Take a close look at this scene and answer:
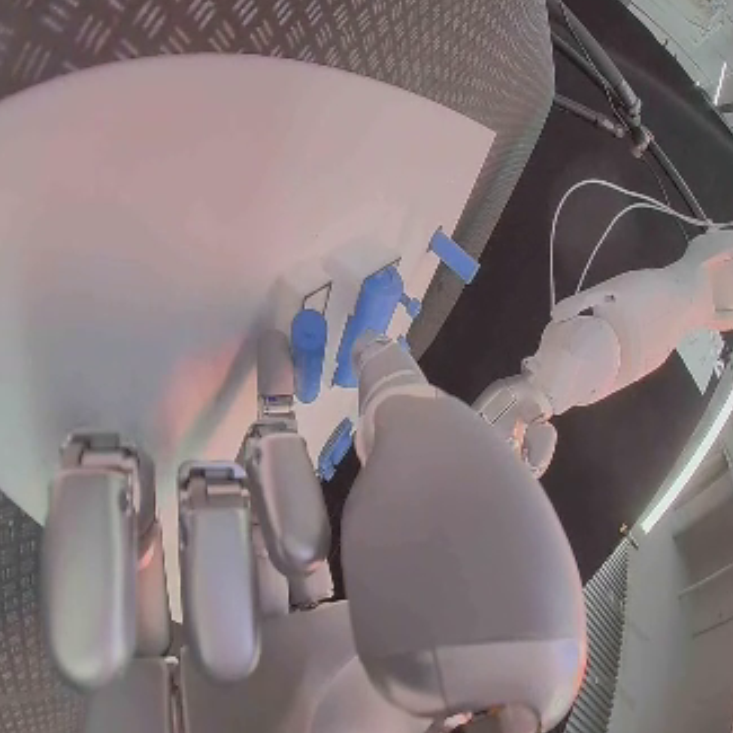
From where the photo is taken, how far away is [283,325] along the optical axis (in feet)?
0.410

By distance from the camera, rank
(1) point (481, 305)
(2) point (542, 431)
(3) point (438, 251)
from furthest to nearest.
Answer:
(1) point (481, 305) → (2) point (542, 431) → (3) point (438, 251)

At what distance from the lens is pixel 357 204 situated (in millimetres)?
137

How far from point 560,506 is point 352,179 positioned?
1.204m

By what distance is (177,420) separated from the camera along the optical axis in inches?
4.02

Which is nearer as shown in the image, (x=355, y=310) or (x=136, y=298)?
(x=136, y=298)

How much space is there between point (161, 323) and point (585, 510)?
1298mm

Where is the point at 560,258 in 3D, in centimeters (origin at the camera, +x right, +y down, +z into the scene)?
(47.5, -22.6, 66.2)

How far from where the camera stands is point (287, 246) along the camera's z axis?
0.366 ft

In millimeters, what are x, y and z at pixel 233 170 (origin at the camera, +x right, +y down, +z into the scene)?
(-35, -45, 74)

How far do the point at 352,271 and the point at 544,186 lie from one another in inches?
27.87

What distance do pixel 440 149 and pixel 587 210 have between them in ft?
2.098

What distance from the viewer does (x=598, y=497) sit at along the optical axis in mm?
908

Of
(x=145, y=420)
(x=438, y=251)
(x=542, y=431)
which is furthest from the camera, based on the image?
(x=542, y=431)

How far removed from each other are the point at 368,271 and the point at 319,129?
0.058 meters

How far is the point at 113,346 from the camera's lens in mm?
64

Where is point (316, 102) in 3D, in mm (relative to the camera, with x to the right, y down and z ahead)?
(-14, -69, 86)

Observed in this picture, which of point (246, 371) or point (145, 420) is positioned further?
point (246, 371)

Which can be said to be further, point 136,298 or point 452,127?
point 452,127

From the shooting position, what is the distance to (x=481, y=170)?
308 millimetres

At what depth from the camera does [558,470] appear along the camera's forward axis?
969mm

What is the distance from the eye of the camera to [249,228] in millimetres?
90
